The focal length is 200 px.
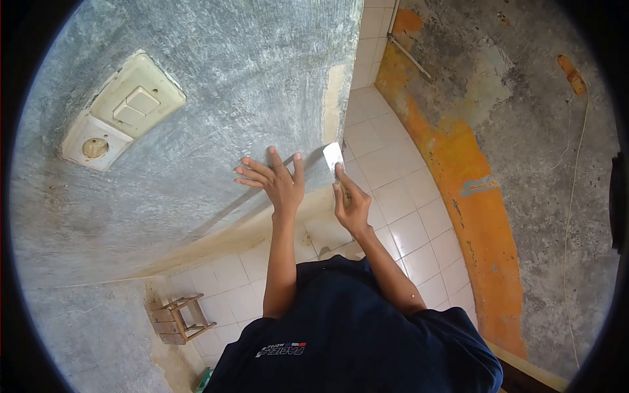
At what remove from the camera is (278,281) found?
41.0 cm

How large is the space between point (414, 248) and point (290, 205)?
5.017ft

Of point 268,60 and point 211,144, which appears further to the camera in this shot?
point 211,144

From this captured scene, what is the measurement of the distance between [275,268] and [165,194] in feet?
0.922

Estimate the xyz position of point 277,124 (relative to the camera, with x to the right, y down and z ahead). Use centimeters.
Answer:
(-5.9, -11.3, 27.3)

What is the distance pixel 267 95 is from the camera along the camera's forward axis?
20.4 centimetres

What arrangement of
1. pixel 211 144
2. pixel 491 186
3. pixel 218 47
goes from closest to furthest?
pixel 218 47 < pixel 211 144 < pixel 491 186

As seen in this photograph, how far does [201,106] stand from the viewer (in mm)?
172

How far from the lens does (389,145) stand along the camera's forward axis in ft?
5.636

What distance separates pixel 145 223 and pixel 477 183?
178.6 cm

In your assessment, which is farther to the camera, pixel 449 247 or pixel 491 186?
pixel 449 247

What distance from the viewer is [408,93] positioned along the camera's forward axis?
1439mm

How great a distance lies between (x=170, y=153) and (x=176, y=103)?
0.102 meters

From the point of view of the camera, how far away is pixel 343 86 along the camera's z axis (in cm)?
23.4

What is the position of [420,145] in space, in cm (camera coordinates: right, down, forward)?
(97.6, -54.3, 168.8)

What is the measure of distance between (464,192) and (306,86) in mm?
1638

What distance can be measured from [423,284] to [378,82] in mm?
2038

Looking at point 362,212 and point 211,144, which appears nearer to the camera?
point 211,144

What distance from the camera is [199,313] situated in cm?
133.0

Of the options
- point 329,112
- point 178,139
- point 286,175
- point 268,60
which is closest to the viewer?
point 268,60

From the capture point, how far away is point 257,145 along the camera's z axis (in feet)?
1.004

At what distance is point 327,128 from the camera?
0.339 m

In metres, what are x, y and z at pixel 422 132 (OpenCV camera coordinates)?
(0.933, -0.630, 1.561)
